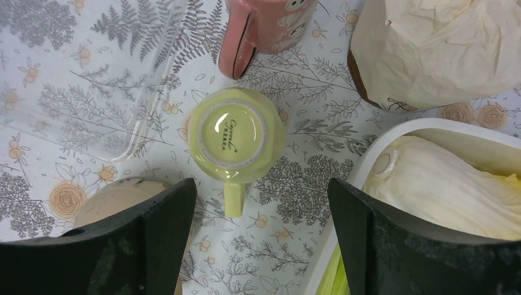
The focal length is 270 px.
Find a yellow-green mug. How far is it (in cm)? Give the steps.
Position in the image: (236, 128)
Edges: (212, 94), (260, 178)
Apparent size = sqrt((260 - 212)**2 + (178 - 94)**2) = 97 px
Actual size ~ 6.9 cm
Depth = focal length * actual size / apparent size = 270 * 6.9 / 97 = 19.2 cm
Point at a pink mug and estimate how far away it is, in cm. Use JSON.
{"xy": [268, 23], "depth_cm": 20.9}
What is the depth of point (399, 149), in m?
0.219
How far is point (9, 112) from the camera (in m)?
0.290
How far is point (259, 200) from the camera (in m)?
0.296
